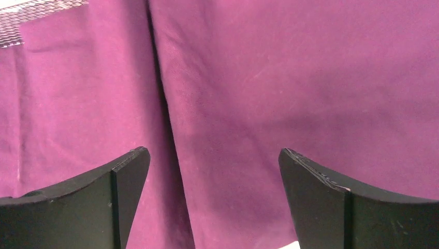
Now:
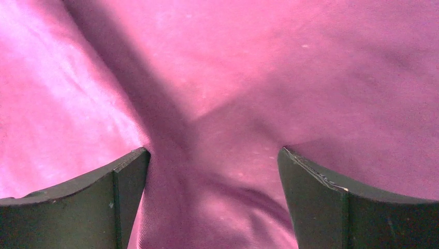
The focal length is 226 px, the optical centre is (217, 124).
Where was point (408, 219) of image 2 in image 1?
on the gripper
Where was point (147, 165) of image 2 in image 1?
on the gripper
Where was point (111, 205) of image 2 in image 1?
on the gripper
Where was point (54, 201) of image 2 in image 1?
on the gripper
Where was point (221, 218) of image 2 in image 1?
hidden
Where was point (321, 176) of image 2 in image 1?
on the gripper
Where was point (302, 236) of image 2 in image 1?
on the gripper
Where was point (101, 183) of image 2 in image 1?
on the gripper
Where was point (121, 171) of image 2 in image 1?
on the gripper
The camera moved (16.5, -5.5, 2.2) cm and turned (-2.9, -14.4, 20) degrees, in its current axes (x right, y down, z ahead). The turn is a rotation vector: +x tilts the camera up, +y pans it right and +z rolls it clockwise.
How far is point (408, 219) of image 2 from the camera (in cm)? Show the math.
Match in image 1: it moves with the camera, so can't triangulate
Depth by eye ≈ 4.9 cm
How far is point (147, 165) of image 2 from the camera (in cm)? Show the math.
Match in image 1: it moves with the camera, so can't triangulate
Depth by eye ≈ 14.3 cm
